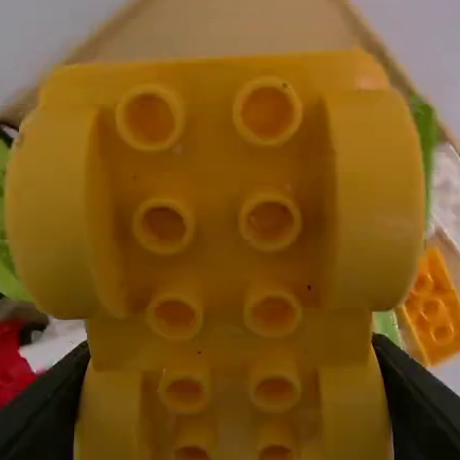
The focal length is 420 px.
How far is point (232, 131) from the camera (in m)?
0.064
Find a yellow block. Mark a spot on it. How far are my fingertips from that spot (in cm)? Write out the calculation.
Where the fingertips would meet: pixel (233, 359), depth ≈ 9.5 cm
Yellow block: pixel (220, 211), depth ≈ 6.6 cm
Forward = object depth - fingertip depth = 6.6 - 9.5 = -2.9 cm
Right of the fingertips ≈ -0.2 cm
Down from the fingertips ≈ -3.4 cm
Distance = √(forward² + right² + down²) = √((-2.9)² + (-0.2)² + (-3.4)²) = 4.5 cm
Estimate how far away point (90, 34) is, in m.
0.226
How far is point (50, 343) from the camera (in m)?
0.199
